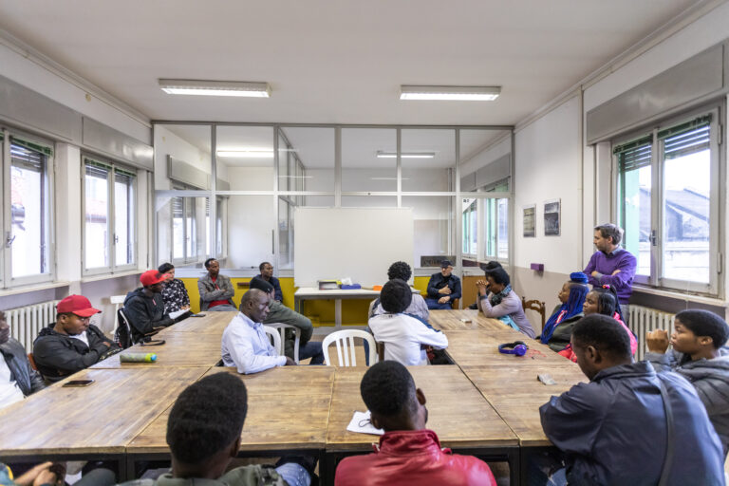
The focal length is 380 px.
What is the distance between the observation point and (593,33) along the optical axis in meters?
3.41

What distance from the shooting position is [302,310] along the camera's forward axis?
602cm

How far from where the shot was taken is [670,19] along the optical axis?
319 cm

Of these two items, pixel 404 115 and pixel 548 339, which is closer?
pixel 548 339

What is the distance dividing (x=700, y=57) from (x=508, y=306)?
2.43 meters

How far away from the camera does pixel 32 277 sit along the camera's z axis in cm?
389

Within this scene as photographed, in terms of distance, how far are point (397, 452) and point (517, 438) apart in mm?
597

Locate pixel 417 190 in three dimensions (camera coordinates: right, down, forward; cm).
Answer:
(88, -88, 638)

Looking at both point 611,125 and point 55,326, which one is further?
point 611,125

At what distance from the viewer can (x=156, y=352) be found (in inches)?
101

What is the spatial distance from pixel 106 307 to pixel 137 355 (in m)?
3.37

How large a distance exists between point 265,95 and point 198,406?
4397mm

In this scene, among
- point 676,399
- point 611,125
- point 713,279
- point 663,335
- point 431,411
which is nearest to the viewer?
point 676,399

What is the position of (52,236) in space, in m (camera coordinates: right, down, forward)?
(-3.41, -0.07, 4.17)

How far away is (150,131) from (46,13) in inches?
118

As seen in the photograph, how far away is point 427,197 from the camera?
642cm

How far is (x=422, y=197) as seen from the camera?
641 centimetres

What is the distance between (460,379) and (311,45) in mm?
3207

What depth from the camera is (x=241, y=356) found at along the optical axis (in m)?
2.09

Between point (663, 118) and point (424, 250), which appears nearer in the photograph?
point (663, 118)

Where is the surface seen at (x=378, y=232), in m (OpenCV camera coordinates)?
(0.22, -0.17, 6.10)

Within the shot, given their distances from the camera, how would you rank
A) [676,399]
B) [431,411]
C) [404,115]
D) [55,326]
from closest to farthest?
[676,399]
[431,411]
[55,326]
[404,115]

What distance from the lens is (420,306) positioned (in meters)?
3.34
